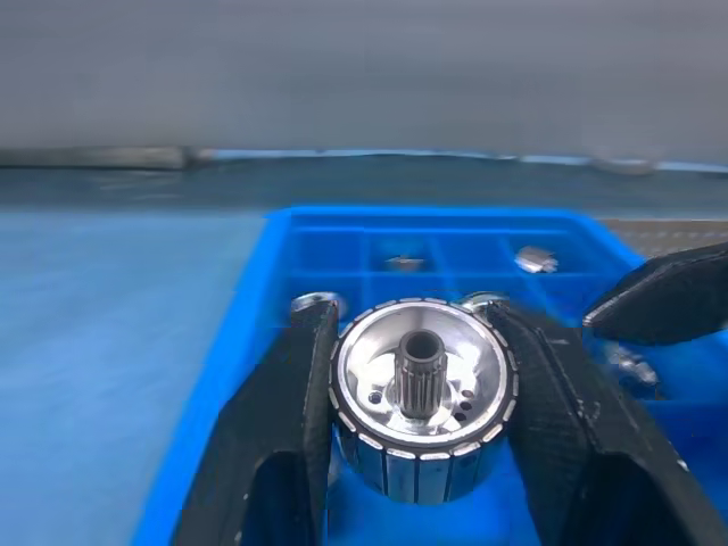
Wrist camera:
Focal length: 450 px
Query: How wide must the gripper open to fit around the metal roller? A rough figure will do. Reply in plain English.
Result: The real width of the metal roller is roughly 3 cm.
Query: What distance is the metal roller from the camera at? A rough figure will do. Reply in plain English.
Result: The depth of the metal roller is 8 cm.
